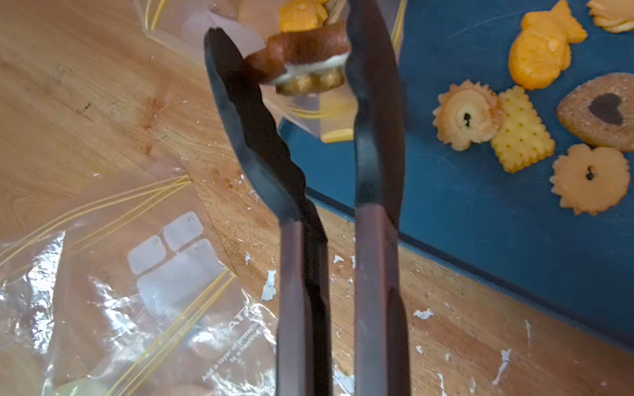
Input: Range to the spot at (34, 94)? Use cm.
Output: The camera is 37.3cm from the spot at (34, 94).
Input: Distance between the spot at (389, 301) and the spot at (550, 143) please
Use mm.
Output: Approximately 219mm.
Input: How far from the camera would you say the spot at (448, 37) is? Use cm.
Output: Around 29.9cm.
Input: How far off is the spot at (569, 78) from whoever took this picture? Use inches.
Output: I'd estimate 10.6in.
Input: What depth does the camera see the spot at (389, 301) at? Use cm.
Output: Looks like 8.1cm.
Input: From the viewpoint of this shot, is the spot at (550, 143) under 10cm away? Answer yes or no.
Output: No
